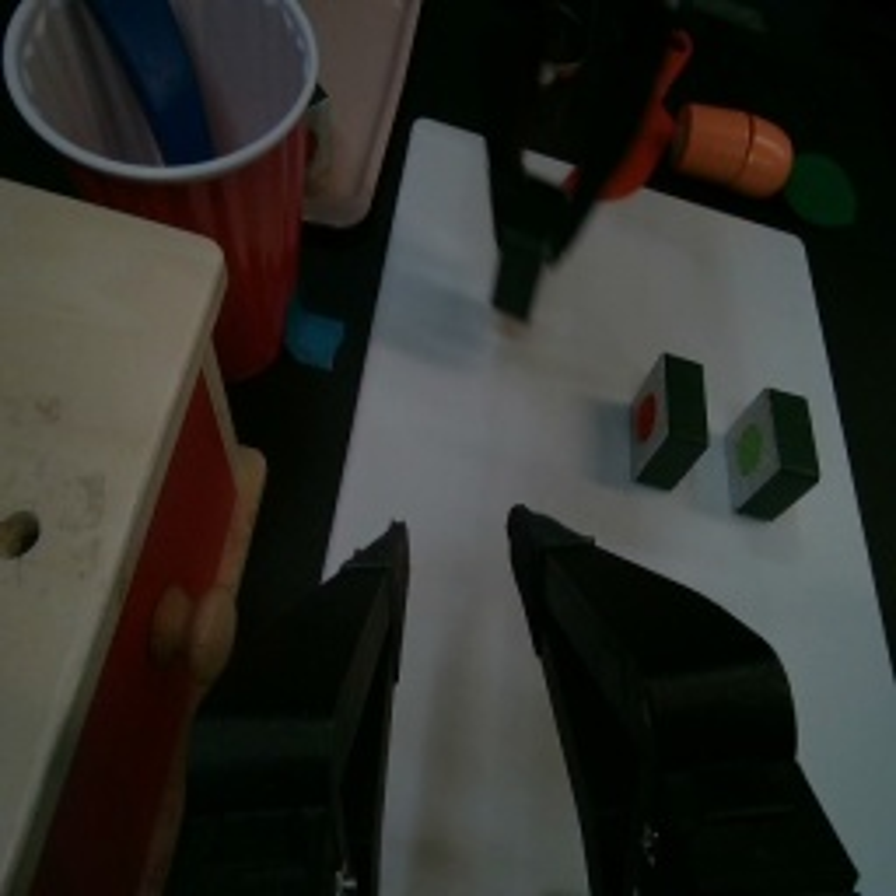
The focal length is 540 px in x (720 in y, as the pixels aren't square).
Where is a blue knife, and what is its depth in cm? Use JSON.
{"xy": [159, 89], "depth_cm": 20.0}
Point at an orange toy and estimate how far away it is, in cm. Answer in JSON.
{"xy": [729, 141], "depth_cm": 34.2}
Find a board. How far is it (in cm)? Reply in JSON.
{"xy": [526, 491], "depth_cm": 25.5}
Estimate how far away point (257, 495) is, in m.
0.228
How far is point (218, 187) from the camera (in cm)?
16.9
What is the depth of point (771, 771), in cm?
7.0
